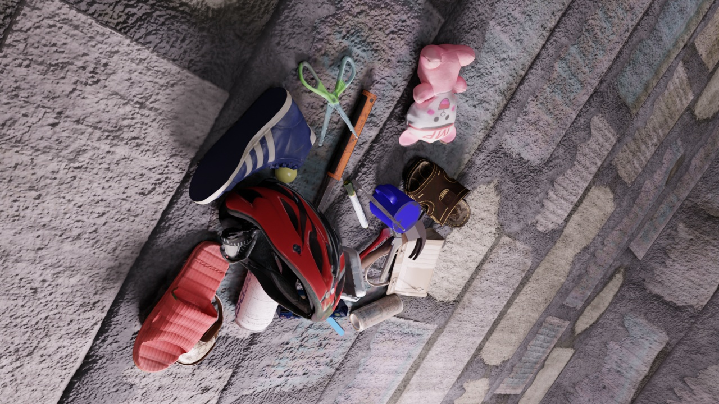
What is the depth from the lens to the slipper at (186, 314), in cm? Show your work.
Edge pixels: (219, 244), (135, 365)
True size parallel to the image plane ≈ 25.7 cm
Size in the image = √((219 - 135)² + (365 - 244)²) = 147 px
Focal length ≈ 520 px
Depth = focal length · true size / size in the image = 520 · 25.7 / 147 = 90.9 cm
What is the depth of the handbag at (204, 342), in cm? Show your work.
Edge pixels: (220, 300), (182, 365)
True size parallel to the image plane ≈ 14.2 cm
Size in the image = √((220 - 182)² + (365 - 300)²) = 75 px
Depth = focal length · true size / size in the image = 520 · 14.2 / 75 = 98.5 cm
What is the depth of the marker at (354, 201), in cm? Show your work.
Edge pixels: (346, 180), (366, 228)
True size parallel to the image plane ≈ 11.4 cm
Size in the image = √((366 - 346)² + (228 - 180)²) = 52 px
Depth = focal length · true size / size in the image = 520 · 11.4 / 52 = 114.0 cm
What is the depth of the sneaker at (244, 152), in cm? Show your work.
Edge pixels: (291, 95), (192, 201)
True size parallel to the image plane ≈ 24.5 cm
Size in the image = √((291 - 192)² + (201 - 95)²) = 145 px
Depth = focal length · true size / size in the image = 520 · 24.5 / 145 = 87.9 cm
